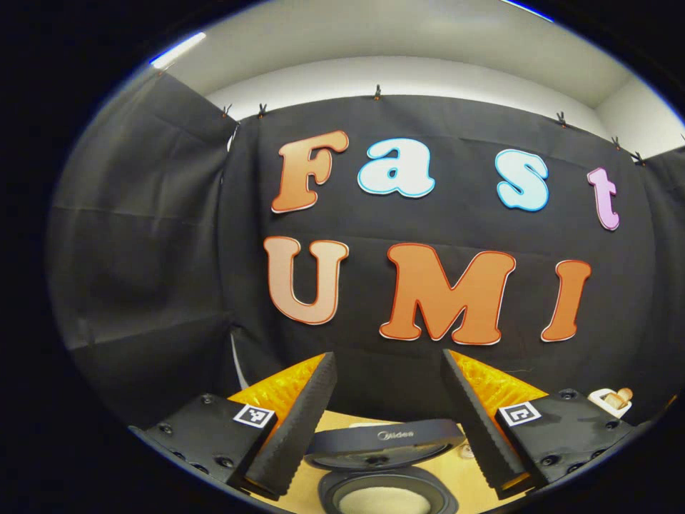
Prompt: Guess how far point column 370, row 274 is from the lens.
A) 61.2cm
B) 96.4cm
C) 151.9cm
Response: A

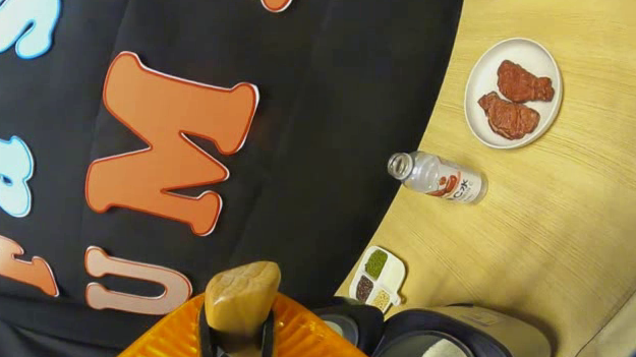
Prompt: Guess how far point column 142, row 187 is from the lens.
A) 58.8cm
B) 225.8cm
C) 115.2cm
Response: A

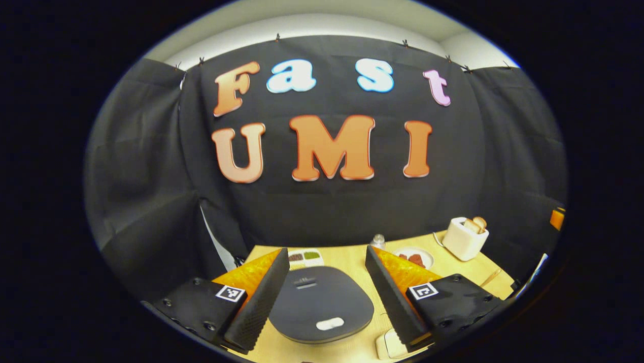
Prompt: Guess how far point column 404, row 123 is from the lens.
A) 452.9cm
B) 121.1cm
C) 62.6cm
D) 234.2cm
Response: C

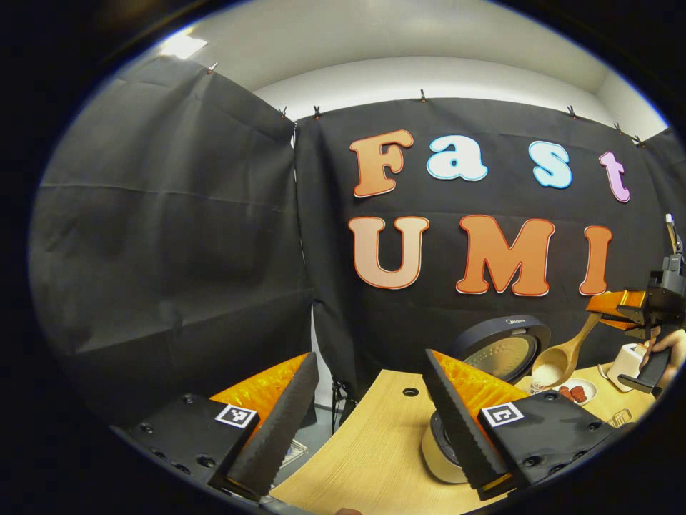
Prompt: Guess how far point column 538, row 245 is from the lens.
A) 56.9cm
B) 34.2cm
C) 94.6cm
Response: A

